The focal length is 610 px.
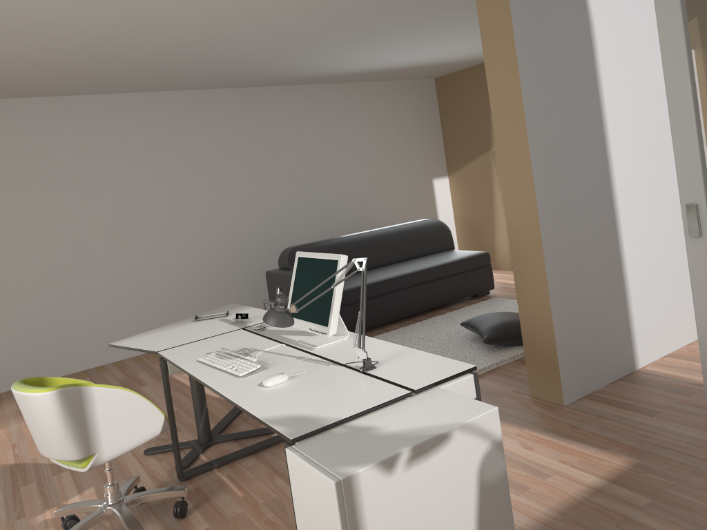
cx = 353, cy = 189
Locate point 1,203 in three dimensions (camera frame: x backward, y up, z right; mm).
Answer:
(-5509, -121, -3189)

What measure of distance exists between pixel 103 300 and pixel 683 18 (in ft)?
17.7

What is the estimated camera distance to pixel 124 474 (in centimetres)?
341

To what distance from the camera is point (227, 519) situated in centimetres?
279

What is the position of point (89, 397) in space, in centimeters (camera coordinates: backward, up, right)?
(-256, -87, -111)

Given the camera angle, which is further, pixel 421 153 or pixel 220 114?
pixel 421 153

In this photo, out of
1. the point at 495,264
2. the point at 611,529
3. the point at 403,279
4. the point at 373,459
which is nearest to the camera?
the point at 373,459

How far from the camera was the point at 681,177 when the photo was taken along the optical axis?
285 cm

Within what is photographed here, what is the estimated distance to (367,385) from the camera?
2284 millimetres

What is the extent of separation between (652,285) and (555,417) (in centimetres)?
125

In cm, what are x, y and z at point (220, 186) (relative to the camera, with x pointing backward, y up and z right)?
(-662, 4, -145)

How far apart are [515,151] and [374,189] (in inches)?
167

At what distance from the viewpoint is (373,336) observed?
18.1 ft

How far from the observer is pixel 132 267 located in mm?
6088

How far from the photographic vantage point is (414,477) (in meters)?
1.77

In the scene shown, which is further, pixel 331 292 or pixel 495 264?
pixel 495 264

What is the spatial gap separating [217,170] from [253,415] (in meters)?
4.71

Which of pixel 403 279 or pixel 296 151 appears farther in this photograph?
pixel 296 151

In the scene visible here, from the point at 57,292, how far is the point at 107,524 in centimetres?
330

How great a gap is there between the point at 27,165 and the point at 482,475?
519cm

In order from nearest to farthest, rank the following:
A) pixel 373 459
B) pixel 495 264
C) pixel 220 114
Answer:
1. pixel 373 459
2. pixel 220 114
3. pixel 495 264

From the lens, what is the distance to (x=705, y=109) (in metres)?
2.73

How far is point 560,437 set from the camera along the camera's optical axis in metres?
3.12
